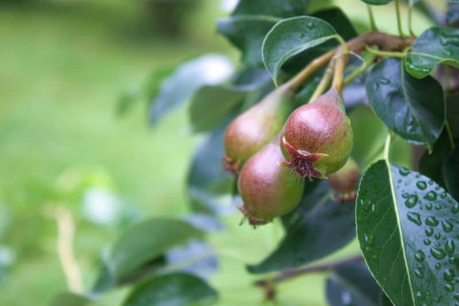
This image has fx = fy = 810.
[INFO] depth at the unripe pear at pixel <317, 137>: 0.288 metres
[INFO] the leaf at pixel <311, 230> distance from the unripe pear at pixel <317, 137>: 0.102 metres
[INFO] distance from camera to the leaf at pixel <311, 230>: 0.380 metres
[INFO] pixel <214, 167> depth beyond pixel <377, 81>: 0.108 metres
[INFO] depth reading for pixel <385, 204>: 0.312 metres
